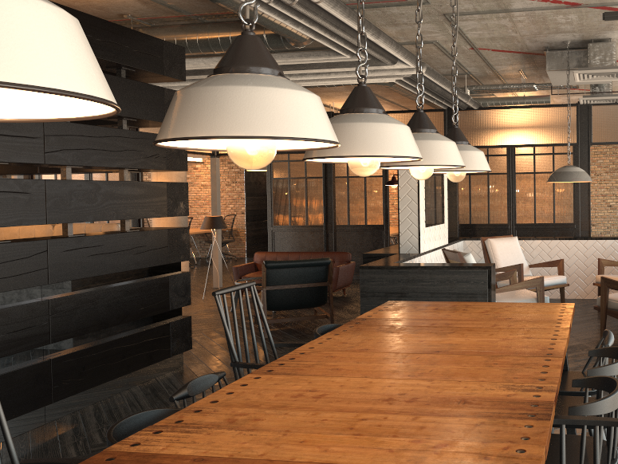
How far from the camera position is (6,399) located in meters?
4.58

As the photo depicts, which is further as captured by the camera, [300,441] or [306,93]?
[300,441]

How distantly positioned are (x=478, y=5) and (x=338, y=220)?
641 cm

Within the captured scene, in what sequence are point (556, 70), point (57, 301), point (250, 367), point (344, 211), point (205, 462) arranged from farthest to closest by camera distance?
point (344, 211), point (556, 70), point (57, 301), point (250, 367), point (205, 462)

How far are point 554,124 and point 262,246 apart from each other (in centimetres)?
969

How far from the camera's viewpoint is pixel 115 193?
537 centimetres

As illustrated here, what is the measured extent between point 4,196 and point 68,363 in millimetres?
1201

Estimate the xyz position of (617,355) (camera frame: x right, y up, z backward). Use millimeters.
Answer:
(1399, -576, -2832)

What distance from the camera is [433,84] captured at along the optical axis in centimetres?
768

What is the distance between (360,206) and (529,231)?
9.66ft

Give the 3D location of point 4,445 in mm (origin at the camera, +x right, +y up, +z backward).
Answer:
(-1726, -1257, -4568)

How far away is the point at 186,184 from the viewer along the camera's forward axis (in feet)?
20.2

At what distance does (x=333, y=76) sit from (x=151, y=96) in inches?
82.6

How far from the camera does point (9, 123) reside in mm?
4558

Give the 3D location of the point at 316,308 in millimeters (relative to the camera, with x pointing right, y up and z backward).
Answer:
(125, -889, -8028)

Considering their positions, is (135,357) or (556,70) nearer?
(135,357)

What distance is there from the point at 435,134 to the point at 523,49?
17.5 ft

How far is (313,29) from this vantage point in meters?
5.18

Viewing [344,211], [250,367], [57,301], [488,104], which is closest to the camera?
[250,367]

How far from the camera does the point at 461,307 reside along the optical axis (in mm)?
3770

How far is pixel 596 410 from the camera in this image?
2.16 metres

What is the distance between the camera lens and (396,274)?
229 inches

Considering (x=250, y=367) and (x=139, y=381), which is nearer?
(x=250, y=367)
